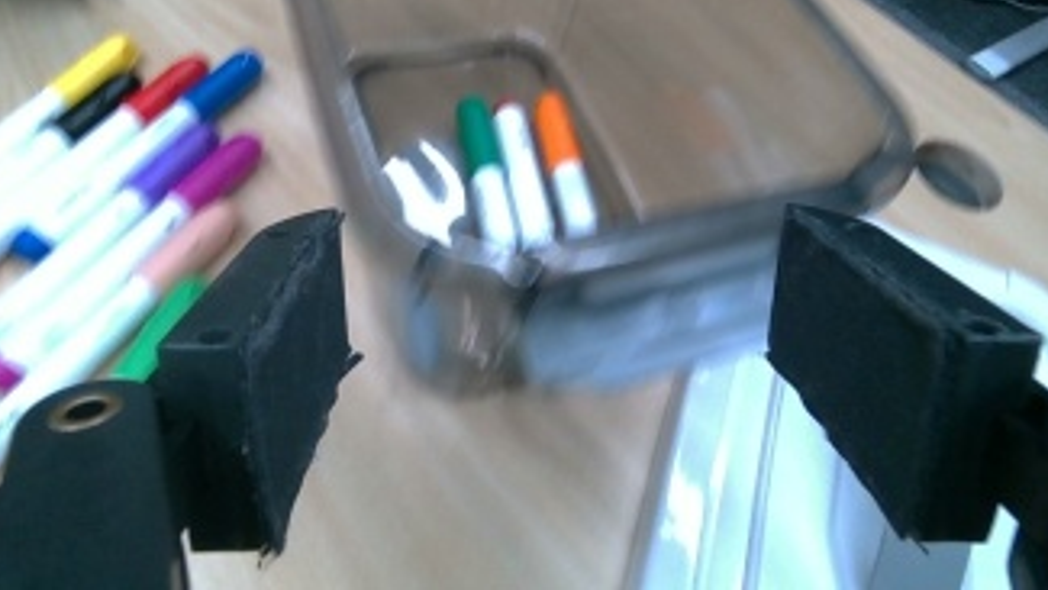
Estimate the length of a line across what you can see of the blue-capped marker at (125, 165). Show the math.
True size: about 13.3 cm
Opposite edges: (15, 254), (259, 58)
Size in pixels = sqrt((259 - 15)^2 + (254 - 58)^2) = 313 px
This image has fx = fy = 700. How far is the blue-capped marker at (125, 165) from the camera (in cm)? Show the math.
Depth = focal length * true size / size in pixels = 700 * 13.3 / 313 = 29.7 cm
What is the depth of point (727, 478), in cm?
25.4
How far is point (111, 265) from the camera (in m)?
0.26
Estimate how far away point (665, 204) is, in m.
0.33
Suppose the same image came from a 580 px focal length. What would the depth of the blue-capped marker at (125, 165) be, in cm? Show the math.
Depth = focal length * true size / size in pixels = 580 * 13.3 / 313 = 24.6 cm
